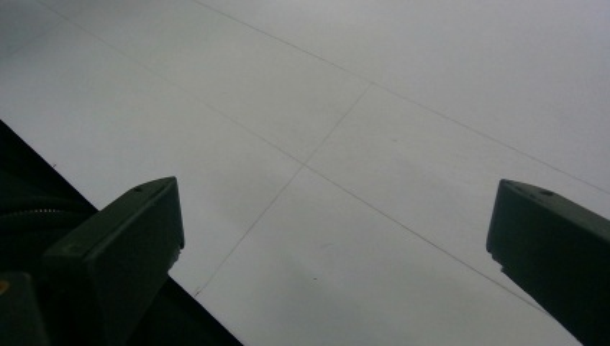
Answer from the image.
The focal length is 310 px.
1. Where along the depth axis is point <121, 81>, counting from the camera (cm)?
27.3 centimetres from the camera.
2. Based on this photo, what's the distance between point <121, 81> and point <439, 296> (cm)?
My estimate is 29.7 centimetres.
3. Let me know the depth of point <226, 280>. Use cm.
The camera is 18.9 centimetres from point <226, 280>.
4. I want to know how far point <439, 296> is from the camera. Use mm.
Maybe 178 millimetres.
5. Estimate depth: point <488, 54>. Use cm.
It's roughly 26.2 centimetres from the lens.
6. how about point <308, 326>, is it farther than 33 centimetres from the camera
no
